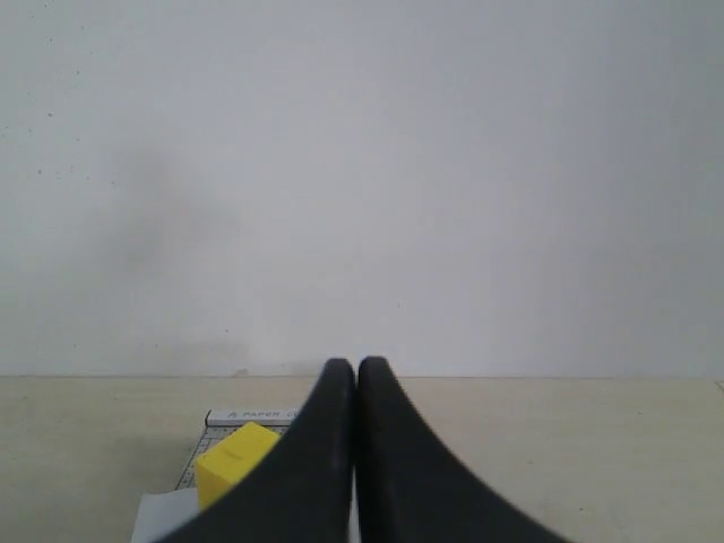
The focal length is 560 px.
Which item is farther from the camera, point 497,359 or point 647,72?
point 497,359

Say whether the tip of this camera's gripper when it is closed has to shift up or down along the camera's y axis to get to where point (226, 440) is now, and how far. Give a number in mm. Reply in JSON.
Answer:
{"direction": "down", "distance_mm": 132}

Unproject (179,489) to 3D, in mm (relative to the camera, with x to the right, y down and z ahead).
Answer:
(-158, 222, 503)

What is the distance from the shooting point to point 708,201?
24.32 inches

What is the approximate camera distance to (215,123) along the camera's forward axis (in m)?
0.644

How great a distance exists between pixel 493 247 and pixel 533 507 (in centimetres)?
27.7

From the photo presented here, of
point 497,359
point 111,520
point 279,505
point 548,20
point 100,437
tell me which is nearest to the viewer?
point 279,505

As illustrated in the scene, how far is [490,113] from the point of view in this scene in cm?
61.1

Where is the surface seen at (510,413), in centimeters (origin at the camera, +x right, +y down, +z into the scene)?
(17.7, 19.8, 64.3)

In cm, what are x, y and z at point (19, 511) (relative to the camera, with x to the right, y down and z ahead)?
(-31.8, 25.7, 53.2)

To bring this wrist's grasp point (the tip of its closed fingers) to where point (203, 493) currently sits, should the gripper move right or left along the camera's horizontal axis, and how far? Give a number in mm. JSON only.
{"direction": "left", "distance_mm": 121}

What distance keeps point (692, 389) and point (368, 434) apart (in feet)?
2.366

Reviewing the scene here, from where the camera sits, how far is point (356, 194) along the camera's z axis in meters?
0.654

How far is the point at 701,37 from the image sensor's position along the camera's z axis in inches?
22.33

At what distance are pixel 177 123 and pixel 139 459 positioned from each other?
0.371 metres

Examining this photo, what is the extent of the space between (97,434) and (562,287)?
56.4cm

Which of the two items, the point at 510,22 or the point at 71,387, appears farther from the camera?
the point at 71,387

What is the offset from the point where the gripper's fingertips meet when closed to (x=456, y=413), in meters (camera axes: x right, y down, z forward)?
(0.116, 0.166, 0.528)

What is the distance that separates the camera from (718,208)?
0.619m

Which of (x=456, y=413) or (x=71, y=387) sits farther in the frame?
(x=71, y=387)

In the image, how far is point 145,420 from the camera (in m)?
0.665

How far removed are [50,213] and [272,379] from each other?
347 mm

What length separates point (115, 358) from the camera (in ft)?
2.498

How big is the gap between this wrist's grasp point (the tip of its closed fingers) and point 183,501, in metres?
0.435

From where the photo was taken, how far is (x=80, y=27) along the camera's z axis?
2.057 ft

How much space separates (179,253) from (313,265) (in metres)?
0.170

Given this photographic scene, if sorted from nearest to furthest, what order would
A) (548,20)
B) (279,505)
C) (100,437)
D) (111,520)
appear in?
(279,505)
(111,520)
(548,20)
(100,437)
